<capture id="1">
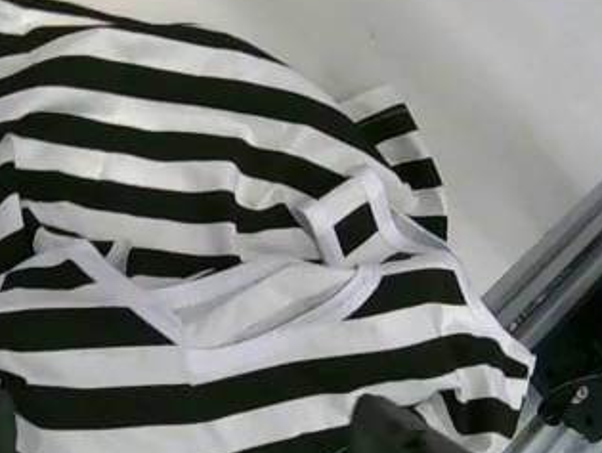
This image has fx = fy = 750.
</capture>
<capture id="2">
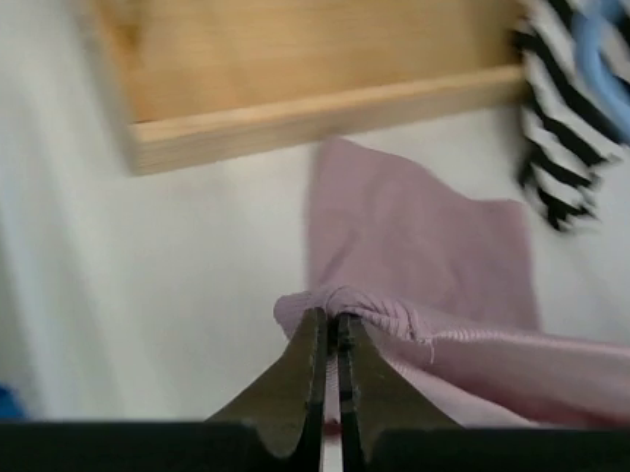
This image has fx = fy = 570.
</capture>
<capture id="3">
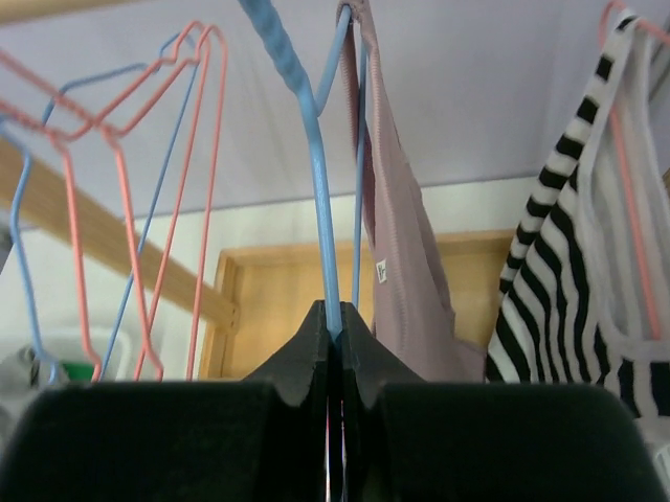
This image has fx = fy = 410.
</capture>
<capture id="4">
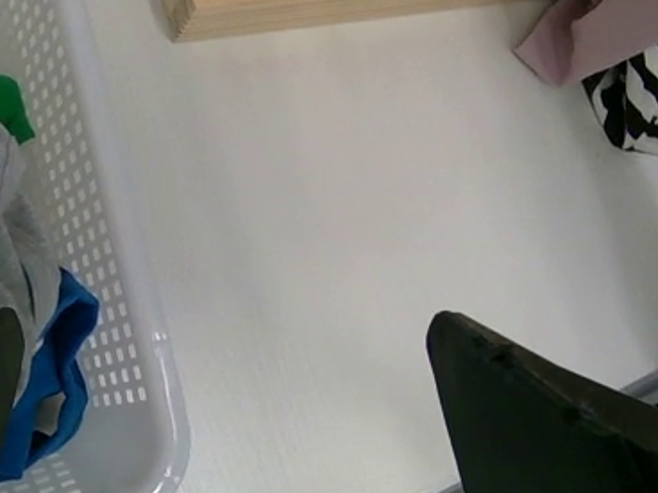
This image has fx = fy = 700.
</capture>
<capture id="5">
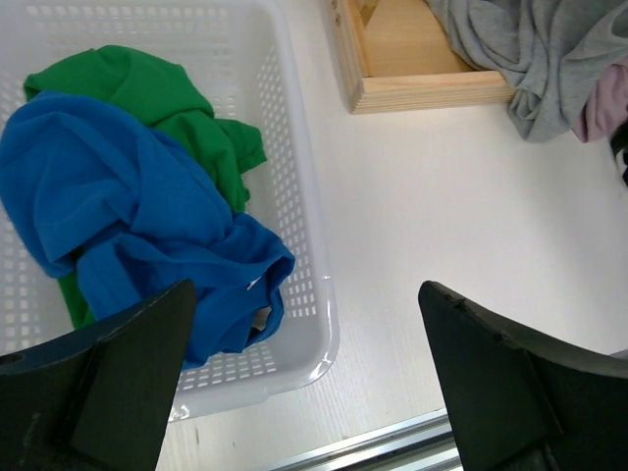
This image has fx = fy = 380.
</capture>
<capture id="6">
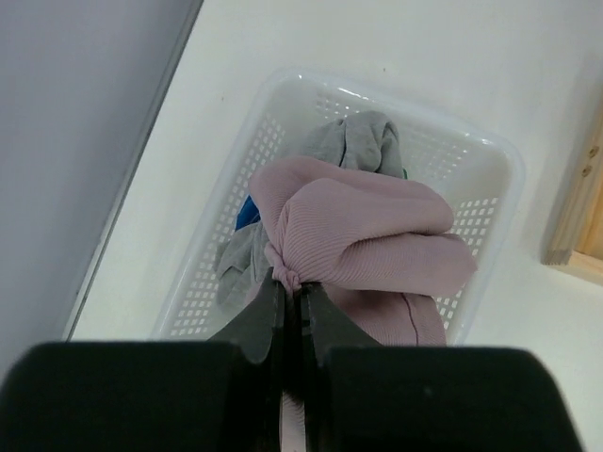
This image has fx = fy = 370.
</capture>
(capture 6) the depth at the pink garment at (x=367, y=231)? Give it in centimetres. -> 13.3
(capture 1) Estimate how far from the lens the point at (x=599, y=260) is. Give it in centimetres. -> 55.9
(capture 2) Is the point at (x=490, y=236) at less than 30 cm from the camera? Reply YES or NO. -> NO
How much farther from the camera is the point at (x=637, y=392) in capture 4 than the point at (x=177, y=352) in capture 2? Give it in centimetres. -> 18.8
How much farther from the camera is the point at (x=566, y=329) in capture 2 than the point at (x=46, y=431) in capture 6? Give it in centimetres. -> 50.4
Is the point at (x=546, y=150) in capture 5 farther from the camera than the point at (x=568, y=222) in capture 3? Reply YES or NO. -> YES
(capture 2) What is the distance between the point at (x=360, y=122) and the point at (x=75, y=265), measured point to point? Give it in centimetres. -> 27.6
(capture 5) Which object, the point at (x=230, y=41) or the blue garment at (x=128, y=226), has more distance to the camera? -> point at (x=230, y=41)
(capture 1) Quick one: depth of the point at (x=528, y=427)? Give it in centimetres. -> 48.8
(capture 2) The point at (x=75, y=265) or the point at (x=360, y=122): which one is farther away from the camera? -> point at (x=360, y=122)
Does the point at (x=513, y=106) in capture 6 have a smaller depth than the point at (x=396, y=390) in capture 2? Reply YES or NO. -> NO
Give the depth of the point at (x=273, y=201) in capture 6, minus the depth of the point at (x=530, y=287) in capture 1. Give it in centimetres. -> -39.1
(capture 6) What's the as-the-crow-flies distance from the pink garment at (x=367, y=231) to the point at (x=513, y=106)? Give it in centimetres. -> 41.0
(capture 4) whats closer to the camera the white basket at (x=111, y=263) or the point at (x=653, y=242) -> white basket at (x=111, y=263)
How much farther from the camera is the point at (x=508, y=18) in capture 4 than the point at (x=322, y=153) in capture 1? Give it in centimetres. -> 15.0
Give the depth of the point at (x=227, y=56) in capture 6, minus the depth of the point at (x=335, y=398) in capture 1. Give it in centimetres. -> 9.5
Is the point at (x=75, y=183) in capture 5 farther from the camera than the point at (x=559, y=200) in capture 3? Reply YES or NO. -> NO
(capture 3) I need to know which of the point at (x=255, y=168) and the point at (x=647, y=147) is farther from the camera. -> point at (x=255, y=168)
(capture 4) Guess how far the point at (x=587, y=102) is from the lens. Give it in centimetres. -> 64.8
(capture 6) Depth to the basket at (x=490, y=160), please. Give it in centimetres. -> 34.5
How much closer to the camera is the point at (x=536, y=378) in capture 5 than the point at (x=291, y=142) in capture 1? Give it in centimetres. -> 39.8
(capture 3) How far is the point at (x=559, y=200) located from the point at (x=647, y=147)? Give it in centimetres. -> 11.8
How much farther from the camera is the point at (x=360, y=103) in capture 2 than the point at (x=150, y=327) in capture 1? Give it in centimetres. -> 15.8
